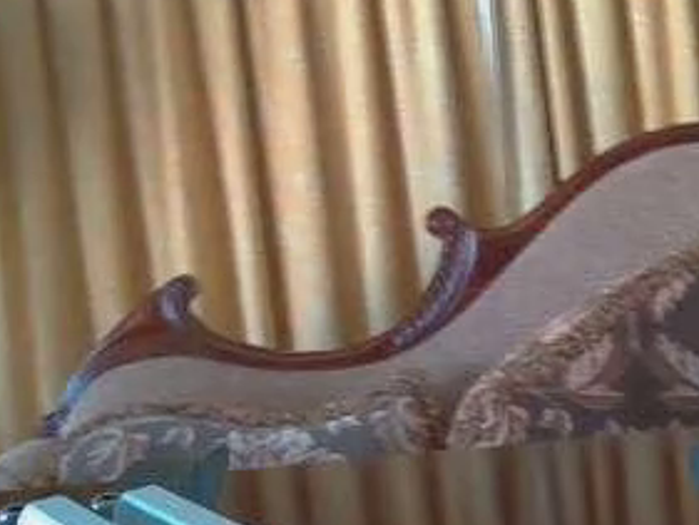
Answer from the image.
What's the z-distance of point (21,257) from the camera? Round it.
2.7 m
what is distance of point (456,205) to the camera
Round it.
2.5 m
Looking at this photo, would you say point (364,70) is nearer to the camera than point (680,304)?
No
